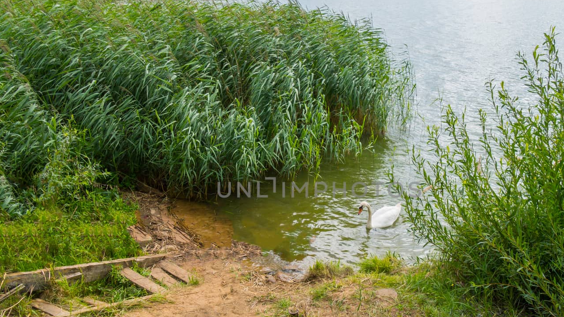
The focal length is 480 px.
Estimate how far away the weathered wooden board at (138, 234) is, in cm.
550.0
